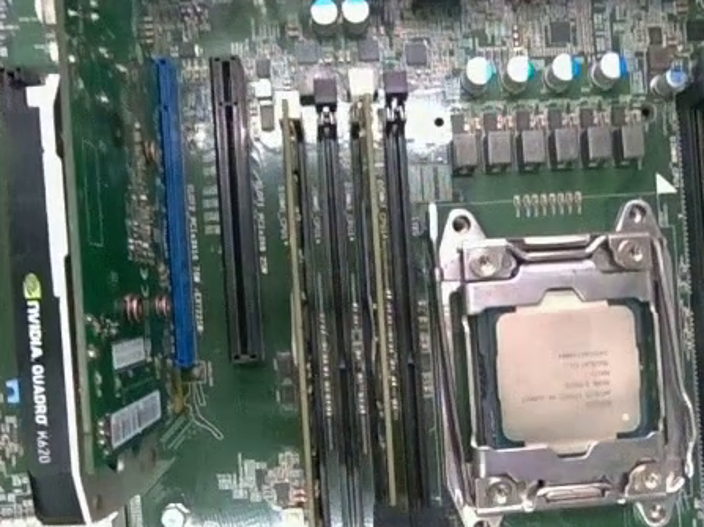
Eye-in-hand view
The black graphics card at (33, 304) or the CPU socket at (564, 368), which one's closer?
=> black graphics card
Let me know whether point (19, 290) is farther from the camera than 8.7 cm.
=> Yes
